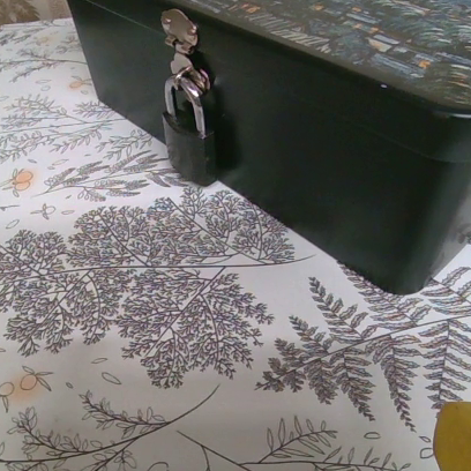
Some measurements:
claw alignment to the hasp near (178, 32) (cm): 1.2 to the left / 7.6 up
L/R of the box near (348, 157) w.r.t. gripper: right
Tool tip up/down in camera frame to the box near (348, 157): up
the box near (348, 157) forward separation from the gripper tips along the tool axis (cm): 8.5
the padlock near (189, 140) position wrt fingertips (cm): 0.8 to the left / 3.1 up / 14.3 forward
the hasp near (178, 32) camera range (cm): 18.4
